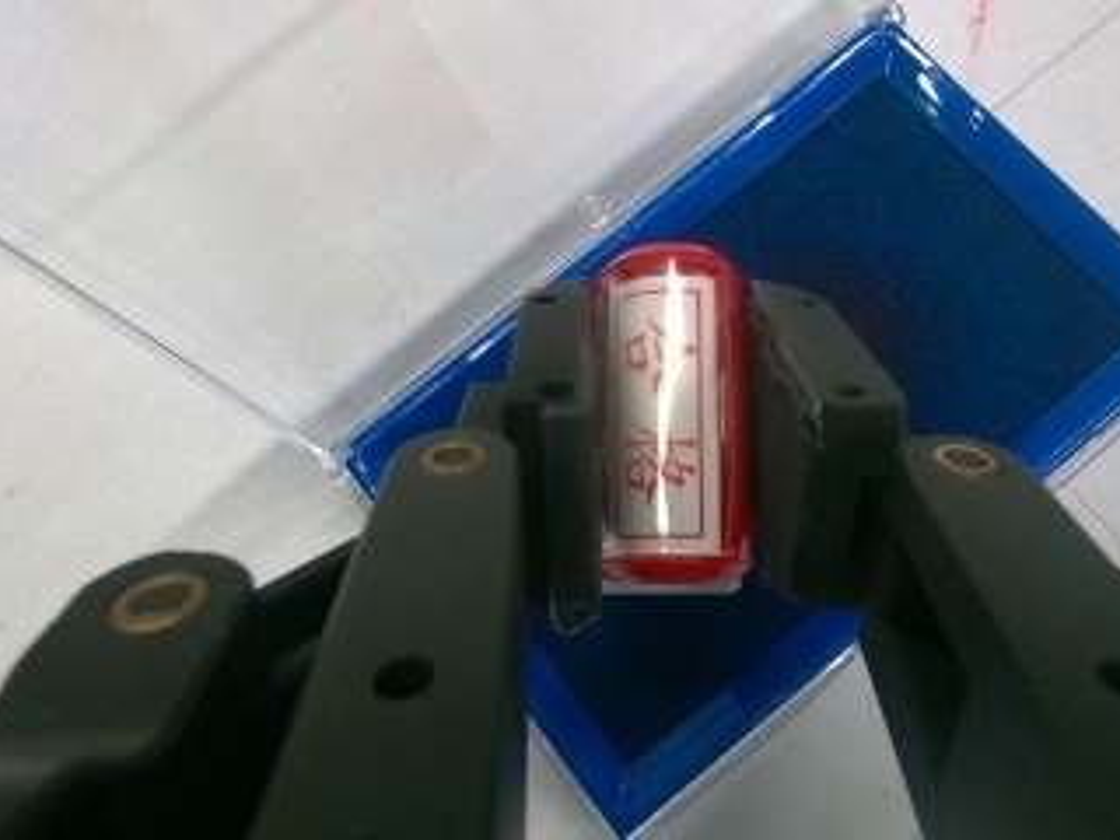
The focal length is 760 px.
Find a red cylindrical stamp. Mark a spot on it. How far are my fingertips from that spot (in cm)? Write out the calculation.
Where the fingertips would meet: pixel (649, 387), depth ≈ 10.8 cm
Red cylindrical stamp: pixel (670, 288), depth ≈ 10.7 cm
Ahead = object depth - fingertip depth = 10.7 - 10.8 = -0.1 cm
Right of the fingertips ≈ 0.3 cm
Down from the fingertips ≈ -1.4 cm
Straight-line distance = √(ahead² + right² + down²) = √((-0.1)² + 0.3² + (-1.4)²) = 1.4 cm
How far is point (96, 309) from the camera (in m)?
0.166
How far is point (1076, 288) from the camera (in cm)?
13.3
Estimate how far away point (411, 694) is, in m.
0.056
